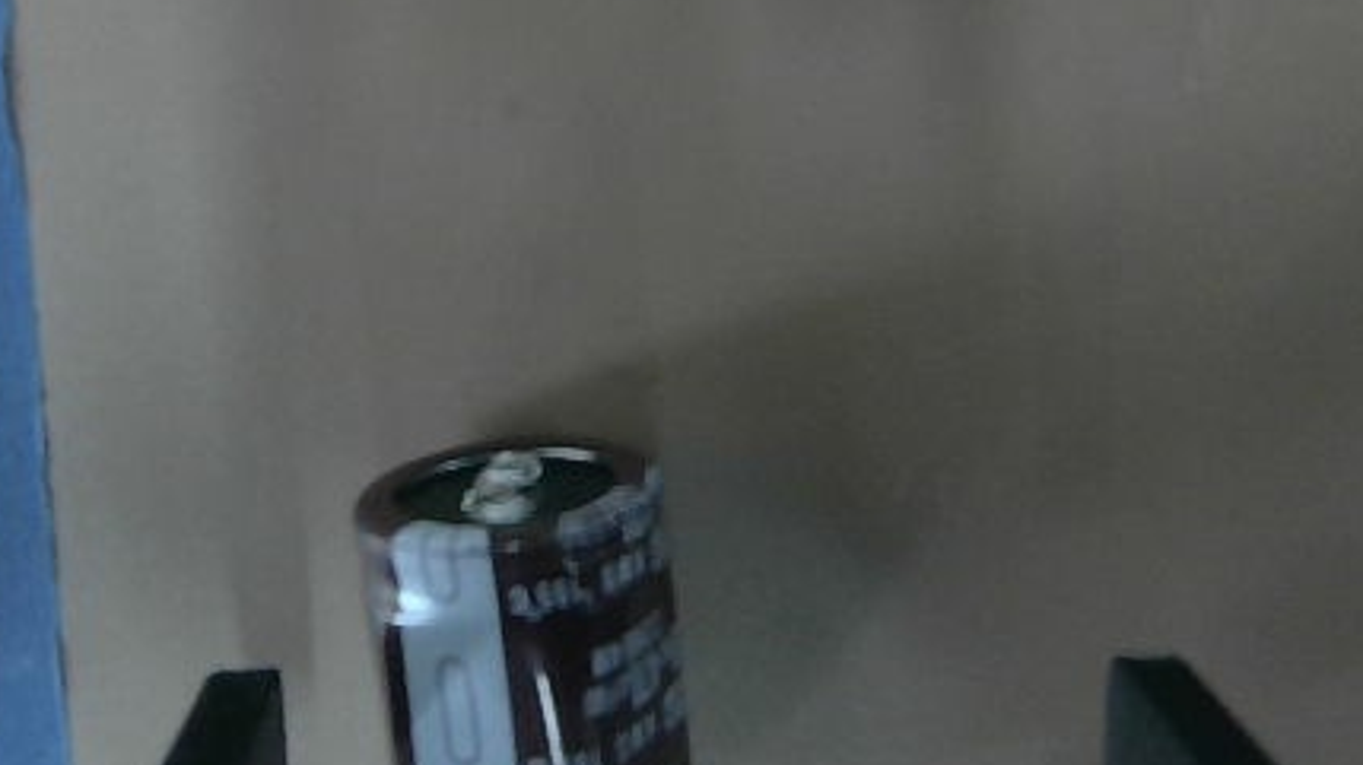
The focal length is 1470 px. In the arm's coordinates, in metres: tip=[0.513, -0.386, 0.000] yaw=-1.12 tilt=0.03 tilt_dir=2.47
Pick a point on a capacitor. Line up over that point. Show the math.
Capacitor: pixel (516, 557)
Going straight down, the gripper lands at: (684, 710)
Error right in the image ≈ -0.016 m
Error up in the image ≈ 0.028 m
Image right, in the arm's axes = (cos(yaw), sin(yaw)) = (cos(-1.12), sin(-1.12)) = (0.436, -0.900)
Image up, in the arm's axes = (-sin(yaw), cos(yaw)) = (0.900, 0.436)
Move = error right × image right + error up × image up = -0.016 × (0.436, -0.900) + 0.028 × (0.900, 0.436) = (0.018, 0.027) m
New position = tip + move = (0.513, -0.386) + (0.018, 0.027) = (0.531, -0.359) m
Length of the move = √(0.018² + 0.027²) = 0.032 m
Lined up before the move (within 0.02 m)? 0.032 ≥ 0.02, so no
